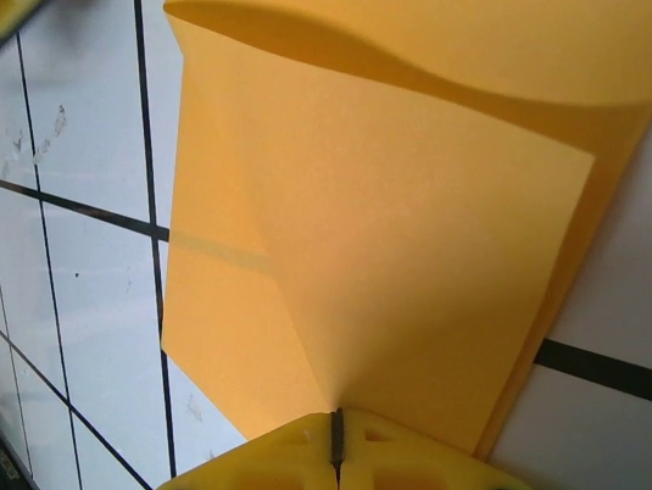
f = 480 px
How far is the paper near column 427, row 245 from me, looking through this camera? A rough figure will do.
7 centimetres.
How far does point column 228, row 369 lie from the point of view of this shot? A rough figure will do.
12 centimetres.
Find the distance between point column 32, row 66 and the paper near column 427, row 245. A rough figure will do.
18 centimetres.
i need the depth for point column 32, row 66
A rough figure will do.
18 centimetres.
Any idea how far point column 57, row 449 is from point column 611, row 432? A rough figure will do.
28 centimetres.
